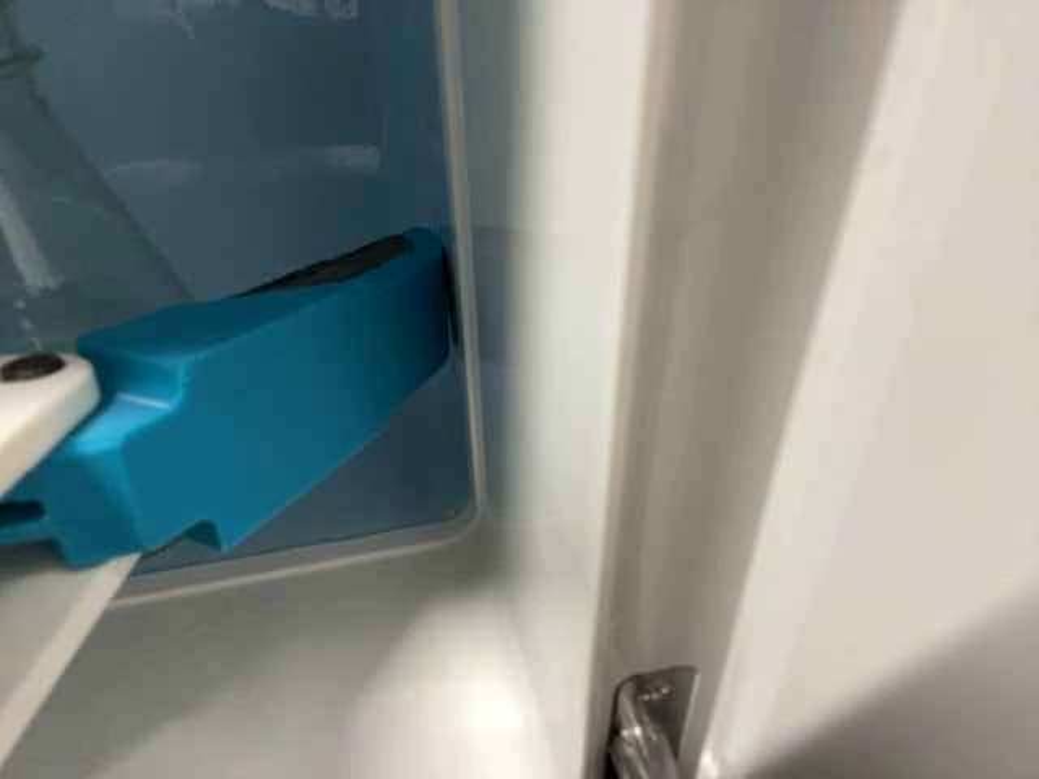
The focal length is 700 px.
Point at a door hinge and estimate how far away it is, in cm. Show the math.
Pixel: (650, 721)
Edge pixels: (611, 716), (683, 727)
Apparent size = sqrt((683 - 611)^2 + (727 - 716)^2) = 73 px
Real size ≈ 1.0 cm
Depth = focal length * real size / apparent size = 700 * 1.0 / 73 = 9.6 cm
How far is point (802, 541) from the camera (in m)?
0.067
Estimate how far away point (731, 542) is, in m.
0.078
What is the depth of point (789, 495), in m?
0.067
